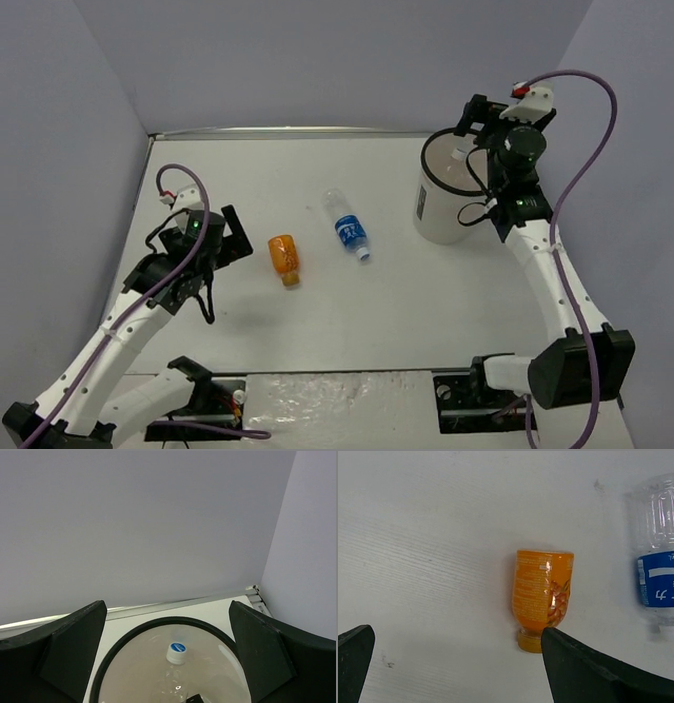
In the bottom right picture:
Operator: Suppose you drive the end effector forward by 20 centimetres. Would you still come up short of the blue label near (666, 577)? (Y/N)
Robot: N
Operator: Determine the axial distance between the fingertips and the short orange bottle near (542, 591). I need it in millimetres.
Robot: 113 millimetres
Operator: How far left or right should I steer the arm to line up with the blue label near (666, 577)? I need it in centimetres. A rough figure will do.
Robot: right 24 centimetres
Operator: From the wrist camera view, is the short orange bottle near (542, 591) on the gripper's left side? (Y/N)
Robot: N
